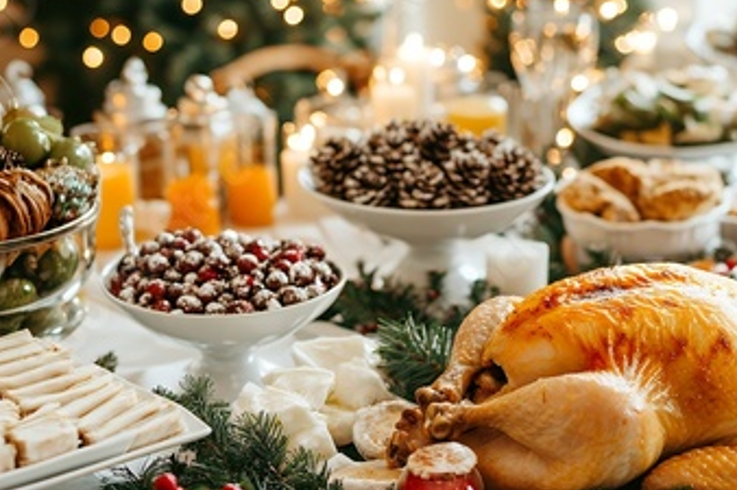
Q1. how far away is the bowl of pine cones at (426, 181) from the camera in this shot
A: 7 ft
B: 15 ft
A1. A: 7 ft

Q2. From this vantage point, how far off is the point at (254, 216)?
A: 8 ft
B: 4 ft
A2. A: 8 ft

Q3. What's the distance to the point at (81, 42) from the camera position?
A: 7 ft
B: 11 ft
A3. B: 11 ft

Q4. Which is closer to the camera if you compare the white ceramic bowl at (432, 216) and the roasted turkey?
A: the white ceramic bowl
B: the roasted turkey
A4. B: the roasted turkey

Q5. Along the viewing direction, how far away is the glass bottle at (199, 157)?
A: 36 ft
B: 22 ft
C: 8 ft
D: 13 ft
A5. C: 8 ft

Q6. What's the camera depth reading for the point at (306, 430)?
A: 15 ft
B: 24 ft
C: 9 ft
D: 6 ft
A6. D: 6 ft

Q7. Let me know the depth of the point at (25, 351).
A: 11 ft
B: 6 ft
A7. B: 6 ft

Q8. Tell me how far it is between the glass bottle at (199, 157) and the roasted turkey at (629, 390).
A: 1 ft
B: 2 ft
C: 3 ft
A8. C: 3 ft

